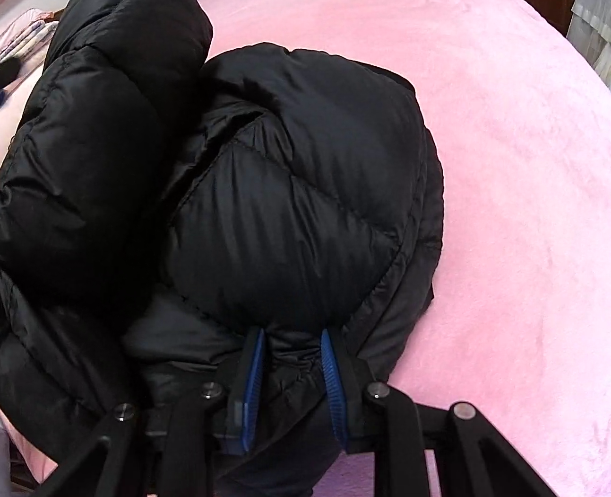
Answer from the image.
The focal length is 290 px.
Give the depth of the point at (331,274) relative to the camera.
about 110mm
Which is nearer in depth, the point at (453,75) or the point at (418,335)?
the point at (418,335)
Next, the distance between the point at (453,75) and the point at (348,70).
about 269mm
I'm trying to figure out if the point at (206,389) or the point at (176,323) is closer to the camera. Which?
the point at (206,389)
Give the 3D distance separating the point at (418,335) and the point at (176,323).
about 150mm
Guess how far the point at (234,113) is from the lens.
about 116mm
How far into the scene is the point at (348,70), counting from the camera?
about 120mm
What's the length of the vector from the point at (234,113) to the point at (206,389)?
about 110mm
